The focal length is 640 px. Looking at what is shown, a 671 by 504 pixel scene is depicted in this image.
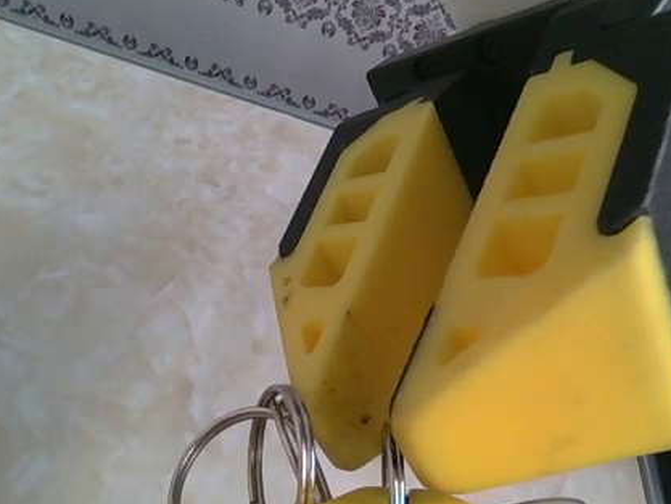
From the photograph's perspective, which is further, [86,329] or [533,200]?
[86,329]

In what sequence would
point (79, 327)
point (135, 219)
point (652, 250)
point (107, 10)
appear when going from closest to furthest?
point (652, 250) < point (79, 327) < point (135, 219) < point (107, 10)

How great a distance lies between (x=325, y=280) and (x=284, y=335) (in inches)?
0.52

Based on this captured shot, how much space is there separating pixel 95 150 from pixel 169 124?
6.5 centimetres

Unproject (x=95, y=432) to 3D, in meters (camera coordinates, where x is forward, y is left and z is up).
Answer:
(0.319, 0.118, -0.090)

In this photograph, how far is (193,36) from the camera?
0.626 m

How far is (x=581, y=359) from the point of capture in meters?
0.073

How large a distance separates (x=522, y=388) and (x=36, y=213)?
397mm

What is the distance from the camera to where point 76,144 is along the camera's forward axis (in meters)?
0.466

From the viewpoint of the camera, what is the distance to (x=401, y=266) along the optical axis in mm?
104

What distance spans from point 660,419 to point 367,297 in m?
0.045

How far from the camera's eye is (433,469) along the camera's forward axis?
7.8cm

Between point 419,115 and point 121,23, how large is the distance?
1.934 ft

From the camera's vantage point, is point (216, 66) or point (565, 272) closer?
point (565, 272)

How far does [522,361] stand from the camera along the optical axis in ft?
0.239

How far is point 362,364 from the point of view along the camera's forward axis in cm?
9.6

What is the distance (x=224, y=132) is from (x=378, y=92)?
38.9cm

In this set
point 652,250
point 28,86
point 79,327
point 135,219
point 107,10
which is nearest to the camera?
point 652,250

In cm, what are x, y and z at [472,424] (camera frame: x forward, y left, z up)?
(7.6, -1.7, -2.1)

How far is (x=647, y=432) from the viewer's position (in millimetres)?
77

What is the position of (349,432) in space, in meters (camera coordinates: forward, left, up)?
(0.093, -0.002, -0.027)

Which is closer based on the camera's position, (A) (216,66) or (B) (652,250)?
(B) (652,250)

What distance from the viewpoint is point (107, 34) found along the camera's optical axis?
640 millimetres
